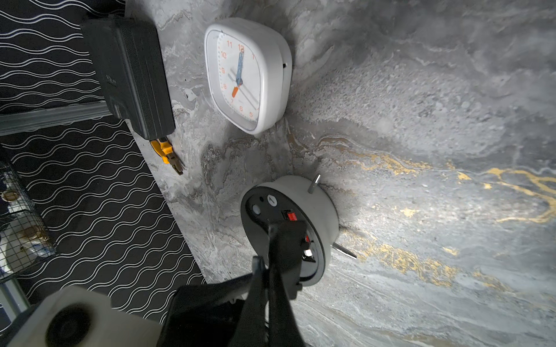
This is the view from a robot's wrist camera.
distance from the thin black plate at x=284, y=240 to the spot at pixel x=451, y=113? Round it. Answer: About 5 inches apart.
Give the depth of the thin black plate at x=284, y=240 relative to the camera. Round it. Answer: Estimated at 4 inches.
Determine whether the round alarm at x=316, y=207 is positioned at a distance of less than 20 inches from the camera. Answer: yes
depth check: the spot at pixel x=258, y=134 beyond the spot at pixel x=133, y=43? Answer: no
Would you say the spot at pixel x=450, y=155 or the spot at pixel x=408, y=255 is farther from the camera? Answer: The spot at pixel x=408, y=255, by depth.
